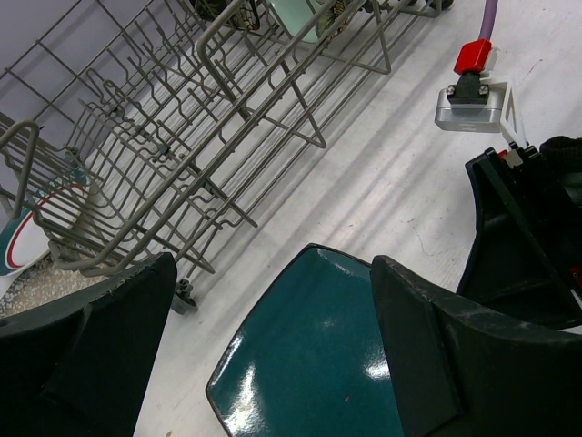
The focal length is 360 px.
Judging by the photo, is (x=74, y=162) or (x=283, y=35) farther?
(x=74, y=162)

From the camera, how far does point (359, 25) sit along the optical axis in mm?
463

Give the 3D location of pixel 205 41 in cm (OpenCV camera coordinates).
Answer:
(-5.1, -11.7, 23.0)

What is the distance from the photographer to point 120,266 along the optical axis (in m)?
0.271

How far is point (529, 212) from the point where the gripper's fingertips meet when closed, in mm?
142

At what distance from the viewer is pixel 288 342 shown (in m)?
0.310

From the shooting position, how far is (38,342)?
6.9 centimetres

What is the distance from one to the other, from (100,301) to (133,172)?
1.575 feet

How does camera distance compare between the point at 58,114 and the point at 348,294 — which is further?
the point at 58,114

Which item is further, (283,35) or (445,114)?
(283,35)

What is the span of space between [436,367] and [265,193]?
0.345m

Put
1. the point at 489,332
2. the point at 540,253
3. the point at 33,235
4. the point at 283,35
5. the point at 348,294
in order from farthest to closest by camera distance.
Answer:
the point at 33,235 > the point at 283,35 > the point at 348,294 > the point at 540,253 > the point at 489,332

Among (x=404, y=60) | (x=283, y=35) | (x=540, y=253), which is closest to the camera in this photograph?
(x=540, y=253)

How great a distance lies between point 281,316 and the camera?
323 millimetres

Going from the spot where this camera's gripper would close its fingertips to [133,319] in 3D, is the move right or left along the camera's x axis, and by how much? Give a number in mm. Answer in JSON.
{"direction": "left", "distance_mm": 41}

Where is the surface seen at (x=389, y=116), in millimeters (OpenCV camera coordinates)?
(118, -118, 397)

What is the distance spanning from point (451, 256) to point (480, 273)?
0.092m

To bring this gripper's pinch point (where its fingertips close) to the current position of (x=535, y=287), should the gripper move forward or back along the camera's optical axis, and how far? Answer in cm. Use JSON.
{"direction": "forward", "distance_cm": 4.6}

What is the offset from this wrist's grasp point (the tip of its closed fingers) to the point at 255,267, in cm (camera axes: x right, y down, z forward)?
(-2.5, 3.2, 23.3)

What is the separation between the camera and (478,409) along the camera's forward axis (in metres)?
0.068

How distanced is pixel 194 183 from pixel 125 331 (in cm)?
19.0

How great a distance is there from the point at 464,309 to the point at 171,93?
578mm

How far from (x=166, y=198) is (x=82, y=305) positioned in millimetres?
393

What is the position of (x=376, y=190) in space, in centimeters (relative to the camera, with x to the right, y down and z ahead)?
(9.3, -3.2, 36.3)

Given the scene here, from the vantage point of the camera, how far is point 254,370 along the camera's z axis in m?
0.310

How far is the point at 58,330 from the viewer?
0.075 metres

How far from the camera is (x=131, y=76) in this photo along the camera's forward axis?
0.620 m
